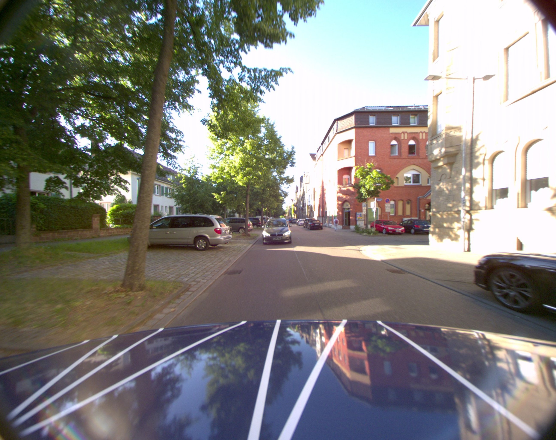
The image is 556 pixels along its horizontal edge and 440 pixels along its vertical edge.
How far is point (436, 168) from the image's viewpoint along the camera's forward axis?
9455 mm

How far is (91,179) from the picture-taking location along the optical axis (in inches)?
342

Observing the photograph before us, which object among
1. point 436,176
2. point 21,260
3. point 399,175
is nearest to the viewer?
point 21,260

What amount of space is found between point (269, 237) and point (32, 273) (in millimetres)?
8741

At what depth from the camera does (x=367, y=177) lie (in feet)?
65.8

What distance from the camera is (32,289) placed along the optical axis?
13.9 ft

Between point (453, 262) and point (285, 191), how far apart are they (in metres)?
22.1

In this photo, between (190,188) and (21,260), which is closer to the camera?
(21,260)

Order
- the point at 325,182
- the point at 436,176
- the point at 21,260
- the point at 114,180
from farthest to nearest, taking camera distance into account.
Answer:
the point at 325,182, the point at 436,176, the point at 114,180, the point at 21,260

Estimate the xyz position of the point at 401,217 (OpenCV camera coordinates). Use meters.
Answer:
(15.55, -0.62, 24.87)

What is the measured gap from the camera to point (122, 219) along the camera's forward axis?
623 inches

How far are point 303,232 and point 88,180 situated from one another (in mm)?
19463

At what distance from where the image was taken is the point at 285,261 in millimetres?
7937

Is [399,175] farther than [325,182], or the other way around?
[325,182]

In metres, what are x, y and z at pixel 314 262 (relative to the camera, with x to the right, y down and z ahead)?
(1.42, 1.58, 7.79)

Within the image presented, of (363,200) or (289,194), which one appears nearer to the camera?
(363,200)

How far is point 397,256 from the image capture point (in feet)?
28.6

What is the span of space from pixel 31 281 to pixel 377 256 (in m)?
11.5

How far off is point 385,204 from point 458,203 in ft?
57.0

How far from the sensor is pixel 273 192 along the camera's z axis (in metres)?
26.1

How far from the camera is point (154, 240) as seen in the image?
9270 mm

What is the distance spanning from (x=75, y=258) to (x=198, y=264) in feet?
15.2

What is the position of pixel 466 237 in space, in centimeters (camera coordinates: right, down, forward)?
(775, 64, 807)
